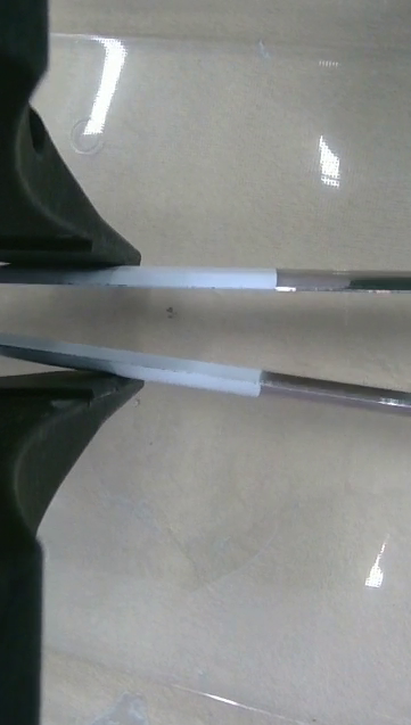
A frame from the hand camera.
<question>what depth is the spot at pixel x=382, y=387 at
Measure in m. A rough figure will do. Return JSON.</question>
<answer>{"answer_m": 0.15}</answer>
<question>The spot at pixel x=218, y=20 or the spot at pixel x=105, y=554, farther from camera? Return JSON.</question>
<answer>{"answer": "spot at pixel x=105, y=554"}</answer>
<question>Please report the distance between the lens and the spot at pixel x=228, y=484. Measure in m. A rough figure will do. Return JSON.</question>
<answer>{"answer_m": 0.16}</answer>
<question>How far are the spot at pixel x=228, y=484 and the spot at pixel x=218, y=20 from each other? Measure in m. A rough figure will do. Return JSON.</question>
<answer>{"answer_m": 0.15}</answer>
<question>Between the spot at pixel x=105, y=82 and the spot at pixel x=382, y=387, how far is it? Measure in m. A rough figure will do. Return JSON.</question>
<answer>{"answer_m": 0.13}</answer>
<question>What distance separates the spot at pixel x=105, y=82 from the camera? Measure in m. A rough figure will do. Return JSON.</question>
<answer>{"answer_m": 0.15}</answer>
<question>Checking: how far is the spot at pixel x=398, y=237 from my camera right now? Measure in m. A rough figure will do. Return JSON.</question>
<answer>{"answer_m": 0.14}</answer>
